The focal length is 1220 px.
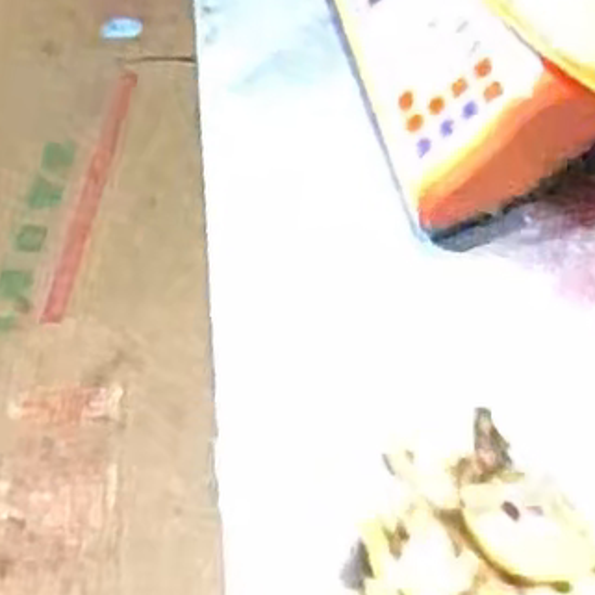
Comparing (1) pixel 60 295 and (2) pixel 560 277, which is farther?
(1) pixel 60 295

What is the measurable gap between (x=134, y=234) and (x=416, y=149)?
45.98 inches

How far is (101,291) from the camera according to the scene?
5.668 feet

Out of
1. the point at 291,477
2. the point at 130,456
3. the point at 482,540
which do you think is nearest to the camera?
the point at 482,540

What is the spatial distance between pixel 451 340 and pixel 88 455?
991 millimetres

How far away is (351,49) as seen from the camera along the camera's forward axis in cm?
75.0

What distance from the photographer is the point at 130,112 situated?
1.927 metres

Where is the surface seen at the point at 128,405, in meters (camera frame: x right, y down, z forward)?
(-0.214, 0.135, 1.623)

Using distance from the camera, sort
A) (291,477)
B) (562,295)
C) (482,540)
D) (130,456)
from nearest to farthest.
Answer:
(482,540) → (562,295) → (291,477) → (130,456)

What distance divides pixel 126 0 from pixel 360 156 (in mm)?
1422

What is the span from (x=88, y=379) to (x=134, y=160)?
1.317 feet

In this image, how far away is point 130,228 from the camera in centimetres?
179.4

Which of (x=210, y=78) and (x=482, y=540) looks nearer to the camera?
(x=482, y=540)

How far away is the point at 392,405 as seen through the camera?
2.360 feet

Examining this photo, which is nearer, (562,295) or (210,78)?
(562,295)

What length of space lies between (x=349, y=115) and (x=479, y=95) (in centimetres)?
12.5

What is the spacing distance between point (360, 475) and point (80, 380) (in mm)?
986

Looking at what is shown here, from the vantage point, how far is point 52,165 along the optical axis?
1.886m

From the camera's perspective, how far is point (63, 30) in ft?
6.769

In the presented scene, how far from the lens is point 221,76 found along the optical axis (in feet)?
2.524

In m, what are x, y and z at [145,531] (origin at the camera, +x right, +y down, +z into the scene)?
(-0.180, 0.278, 1.545)

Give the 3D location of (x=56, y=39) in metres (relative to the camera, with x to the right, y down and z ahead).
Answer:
(-0.403, -0.433, 2.059)

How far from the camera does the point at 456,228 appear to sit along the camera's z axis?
655 mm
